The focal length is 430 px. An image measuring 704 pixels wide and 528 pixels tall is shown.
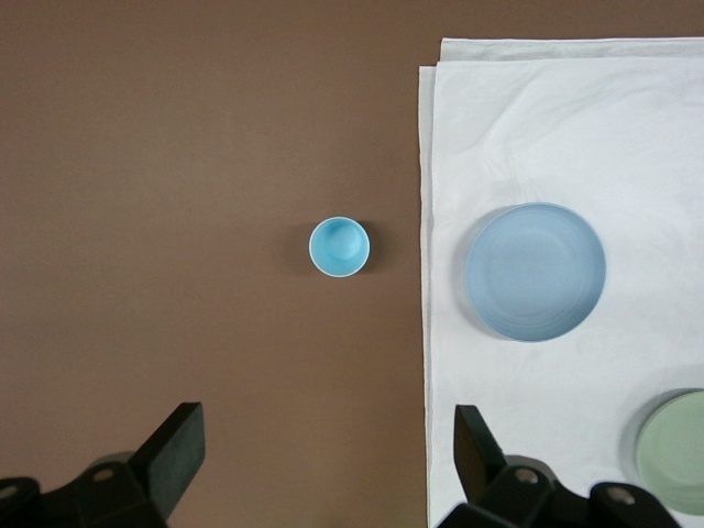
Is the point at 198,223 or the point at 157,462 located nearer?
the point at 157,462

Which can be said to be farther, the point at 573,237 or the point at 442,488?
the point at 442,488

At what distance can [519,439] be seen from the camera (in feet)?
2.06

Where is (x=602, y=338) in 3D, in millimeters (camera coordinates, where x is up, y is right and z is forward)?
(-101, 357, 613)

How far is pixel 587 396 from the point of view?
619 millimetres

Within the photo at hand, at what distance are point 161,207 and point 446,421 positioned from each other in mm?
523

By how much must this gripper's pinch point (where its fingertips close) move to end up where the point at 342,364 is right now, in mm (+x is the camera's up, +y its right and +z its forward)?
(-81, -9, 471)

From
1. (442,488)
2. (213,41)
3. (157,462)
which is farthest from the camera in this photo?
(442,488)

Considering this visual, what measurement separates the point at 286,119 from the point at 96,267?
356 millimetres

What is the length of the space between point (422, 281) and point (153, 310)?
0.40 meters

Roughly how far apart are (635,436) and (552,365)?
0.16 m

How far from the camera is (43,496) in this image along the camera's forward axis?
105 millimetres

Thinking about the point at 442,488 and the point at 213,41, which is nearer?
the point at 213,41

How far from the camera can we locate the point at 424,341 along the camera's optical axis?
2.055 feet

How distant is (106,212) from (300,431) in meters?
0.43

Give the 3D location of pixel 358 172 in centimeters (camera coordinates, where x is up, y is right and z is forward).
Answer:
(13.7, 0.4, 60.6)

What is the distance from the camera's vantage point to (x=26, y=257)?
627mm

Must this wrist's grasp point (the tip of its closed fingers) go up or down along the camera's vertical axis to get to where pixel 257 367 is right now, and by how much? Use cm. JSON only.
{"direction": "down", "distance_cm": 8.7}

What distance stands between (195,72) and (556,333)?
0.63m

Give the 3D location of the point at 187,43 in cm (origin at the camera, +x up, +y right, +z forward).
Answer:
(31.3, -23.3, 58.7)

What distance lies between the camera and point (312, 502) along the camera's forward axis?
0.66 m

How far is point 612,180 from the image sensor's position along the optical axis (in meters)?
0.59

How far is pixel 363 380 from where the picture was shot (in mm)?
637

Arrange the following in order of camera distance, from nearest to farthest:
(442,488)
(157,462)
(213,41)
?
(157,462)
(213,41)
(442,488)

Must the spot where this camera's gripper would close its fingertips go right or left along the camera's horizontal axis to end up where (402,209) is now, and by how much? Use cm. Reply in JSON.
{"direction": "right", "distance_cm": 7.7}

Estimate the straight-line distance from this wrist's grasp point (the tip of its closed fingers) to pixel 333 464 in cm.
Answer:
54.1

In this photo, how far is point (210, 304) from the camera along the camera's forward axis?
0.63m
